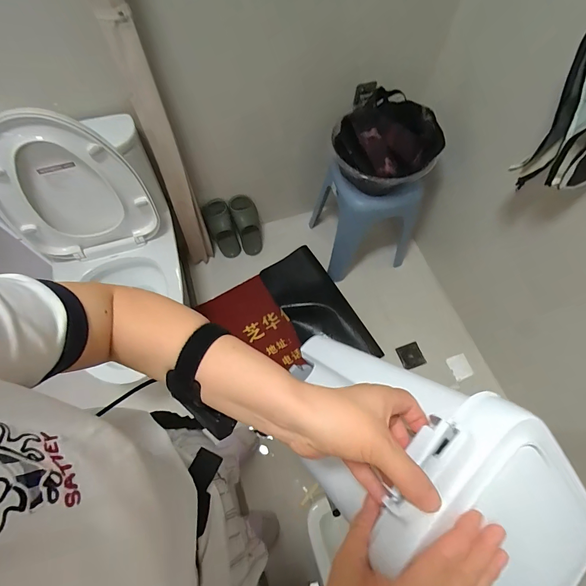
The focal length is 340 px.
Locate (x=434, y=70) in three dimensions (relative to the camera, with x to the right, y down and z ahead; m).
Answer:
(0.539, -0.848, 1.301)

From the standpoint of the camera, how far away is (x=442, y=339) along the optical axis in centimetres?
137.5

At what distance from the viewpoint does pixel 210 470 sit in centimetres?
41.3

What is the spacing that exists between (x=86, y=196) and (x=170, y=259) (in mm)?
348

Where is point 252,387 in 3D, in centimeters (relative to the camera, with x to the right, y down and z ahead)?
(-3.2, 7.6, 27.3)

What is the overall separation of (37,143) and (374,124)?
0.911 meters

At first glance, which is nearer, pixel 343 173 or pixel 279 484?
pixel 343 173

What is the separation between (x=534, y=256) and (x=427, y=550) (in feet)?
3.960

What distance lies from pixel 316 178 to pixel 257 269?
0.493 m

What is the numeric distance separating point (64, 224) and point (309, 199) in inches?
39.13

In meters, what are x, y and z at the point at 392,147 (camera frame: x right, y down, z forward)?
(0.303, -0.444, 1.043)

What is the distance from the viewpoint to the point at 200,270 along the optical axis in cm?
159.9

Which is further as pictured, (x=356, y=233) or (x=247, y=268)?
(x=247, y=268)

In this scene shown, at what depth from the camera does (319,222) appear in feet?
5.560

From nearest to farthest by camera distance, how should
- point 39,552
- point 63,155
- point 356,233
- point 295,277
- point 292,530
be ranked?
point 39,552, point 63,155, point 292,530, point 356,233, point 295,277

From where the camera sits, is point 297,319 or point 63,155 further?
point 297,319

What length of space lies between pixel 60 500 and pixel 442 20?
62.35 inches

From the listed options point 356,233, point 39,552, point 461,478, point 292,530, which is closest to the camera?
point 39,552

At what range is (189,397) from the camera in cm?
30.2

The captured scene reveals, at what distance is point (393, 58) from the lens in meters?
1.281

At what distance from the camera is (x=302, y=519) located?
3.602 feet

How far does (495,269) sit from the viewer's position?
1.225 metres

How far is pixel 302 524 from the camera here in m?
1.088
